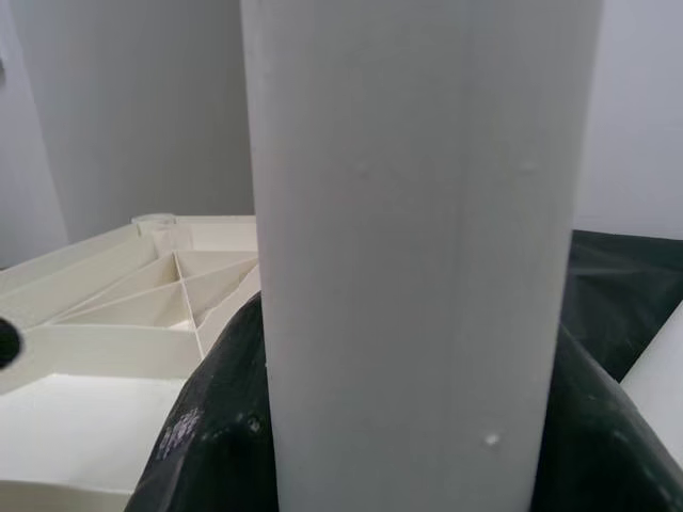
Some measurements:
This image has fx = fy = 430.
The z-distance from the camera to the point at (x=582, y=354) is 0.064 m.
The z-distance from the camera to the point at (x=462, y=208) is 0.058 m.
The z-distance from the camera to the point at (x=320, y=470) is 0.057 m.
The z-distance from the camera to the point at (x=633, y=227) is 0.490 m.
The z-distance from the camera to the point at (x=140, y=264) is 0.500 m.
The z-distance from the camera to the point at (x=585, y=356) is 0.064 m.
